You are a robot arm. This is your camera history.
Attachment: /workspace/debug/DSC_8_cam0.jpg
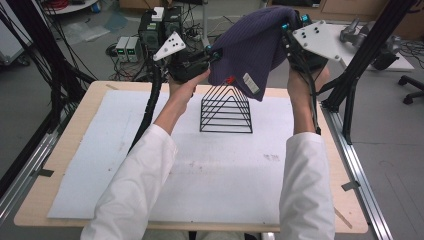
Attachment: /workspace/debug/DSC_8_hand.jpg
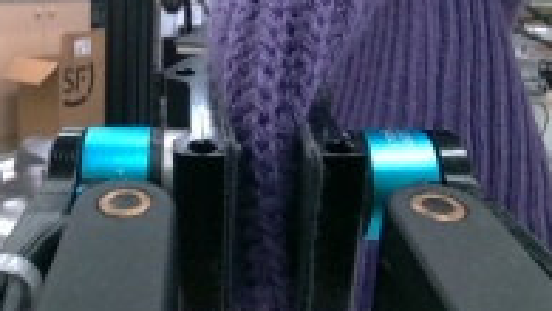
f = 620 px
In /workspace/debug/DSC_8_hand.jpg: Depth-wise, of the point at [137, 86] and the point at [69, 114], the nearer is the point at [137, 86].
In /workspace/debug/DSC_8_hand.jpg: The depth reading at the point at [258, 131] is nine centimetres.
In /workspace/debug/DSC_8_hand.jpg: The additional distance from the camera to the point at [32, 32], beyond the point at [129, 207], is three hundred two centimetres.
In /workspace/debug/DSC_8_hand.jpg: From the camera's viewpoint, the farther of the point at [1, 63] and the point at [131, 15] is the point at [1, 63].
